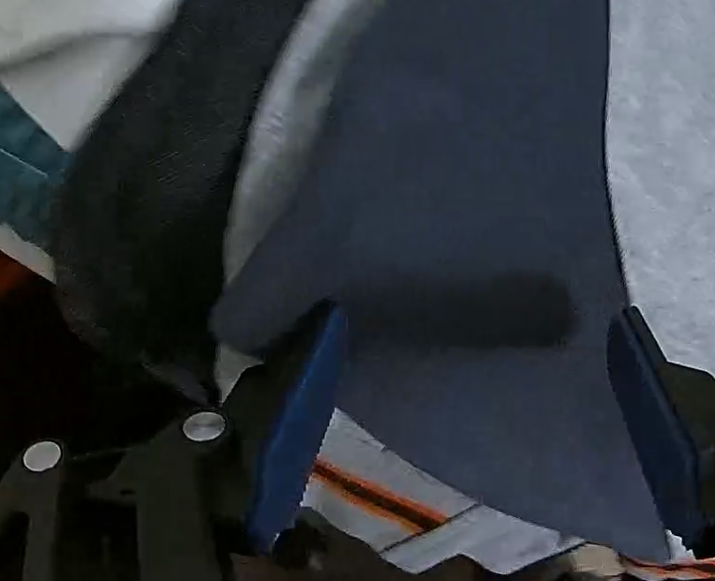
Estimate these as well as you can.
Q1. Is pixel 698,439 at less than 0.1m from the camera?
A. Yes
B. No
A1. A.

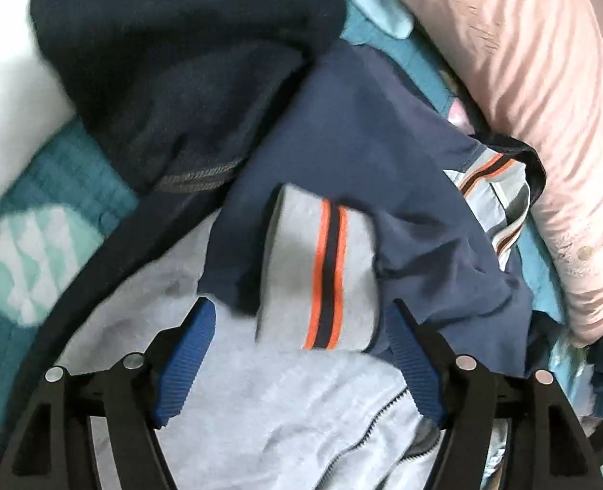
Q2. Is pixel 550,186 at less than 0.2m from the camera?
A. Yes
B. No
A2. B.

